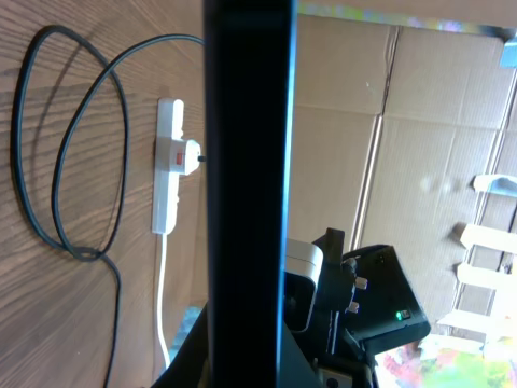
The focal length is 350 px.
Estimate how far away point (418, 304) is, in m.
0.236
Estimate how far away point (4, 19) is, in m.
0.201
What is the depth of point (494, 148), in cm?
88.2
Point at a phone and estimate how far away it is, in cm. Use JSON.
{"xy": [246, 162], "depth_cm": 5.0}
